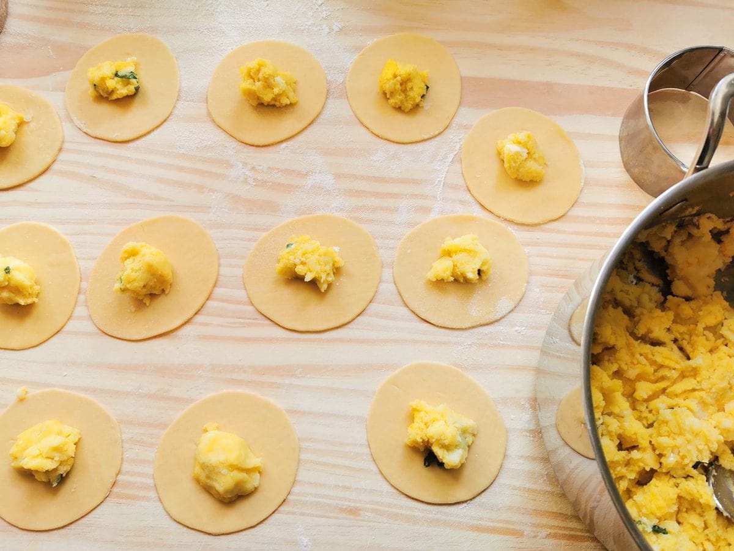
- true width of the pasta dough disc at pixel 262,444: 8.2 centimetres
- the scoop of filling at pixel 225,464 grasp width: 4.1 centimetres
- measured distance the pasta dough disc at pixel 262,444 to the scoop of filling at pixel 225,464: 2.8 centimetres
